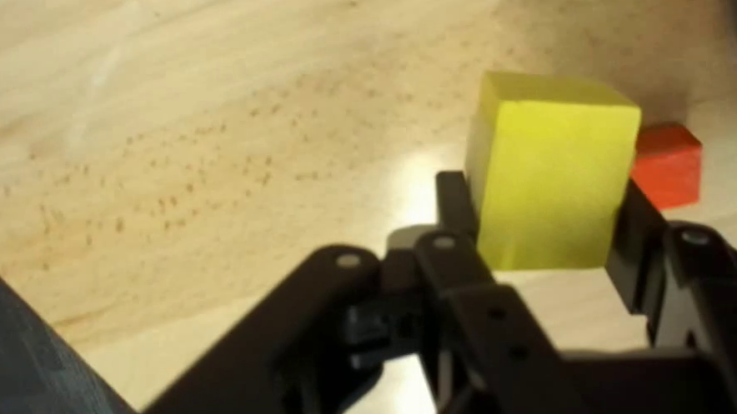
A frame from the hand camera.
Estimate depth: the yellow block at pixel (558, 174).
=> Approx. 5.8 inches.
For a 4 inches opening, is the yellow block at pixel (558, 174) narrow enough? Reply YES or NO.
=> YES.
